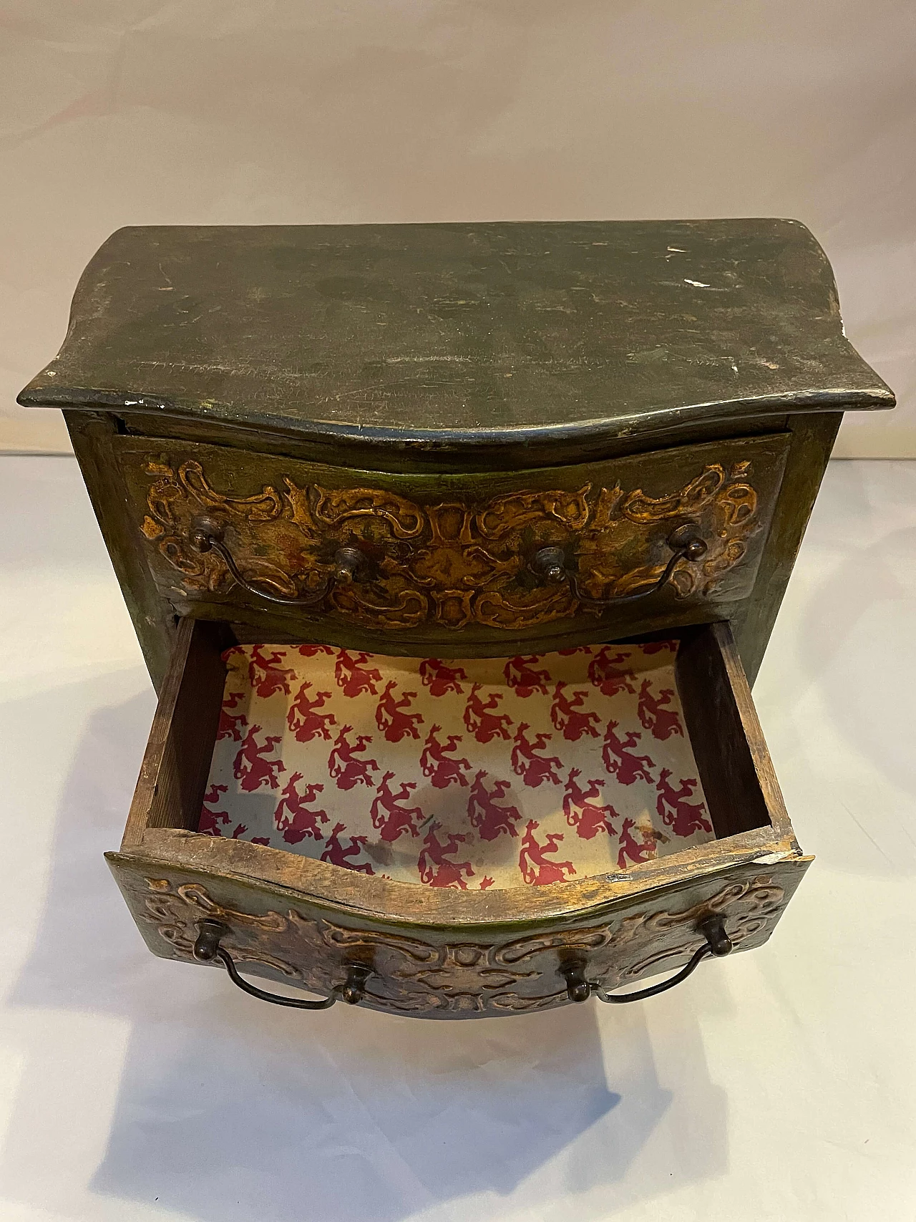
From this vantage point, how far off is the green painted top at 459,329? Roughly is fine. Spell it out.

sixty-two centimetres

From this vantage point, how far off is the patterned drawer lining paper at 456,763? Roughly is fine. Spell it out.

seventy-six centimetres

From this vantage point, how far off is the drawer front at 451,952? Roughly is fine. Spell it out.

fifty-eight centimetres

From this vantage point, how far off is pixel 734,142? Roughly is fine. Spell it out.

eighty-two centimetres

From this vantage point, how far off is pixel 184,1037? Roughly is fine. Spell it out.

seventy-four centimetres

From this vantage point, how far off is the open lower drawer at 454,820? Roughly is fine. Spell it out.

seventy-four centimetres

How much is the distance from the upper closed drawer at 456,542 to the open lower drawer at 454,820? Roughly is fine. Spell it out.

eighteen centimetres

Camera-to-miniature chest of drawers at 454,593 range? Roughly is fine. Spell it out.

sixty-four centimetres

